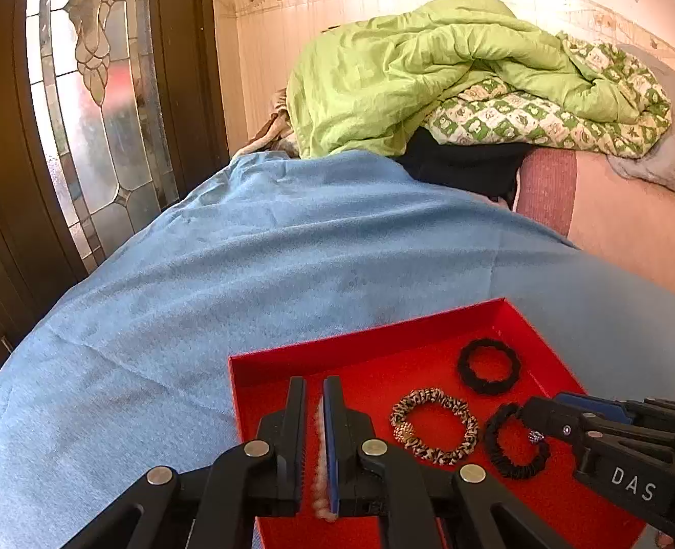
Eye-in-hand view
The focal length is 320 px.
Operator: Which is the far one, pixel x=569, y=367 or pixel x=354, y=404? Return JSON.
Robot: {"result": "pixel x=569, y=367"}
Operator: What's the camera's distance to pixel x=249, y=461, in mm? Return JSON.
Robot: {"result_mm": 68}
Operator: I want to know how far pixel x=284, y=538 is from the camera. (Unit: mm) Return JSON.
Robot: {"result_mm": 123}
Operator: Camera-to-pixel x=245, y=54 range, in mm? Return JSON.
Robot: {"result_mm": 837}
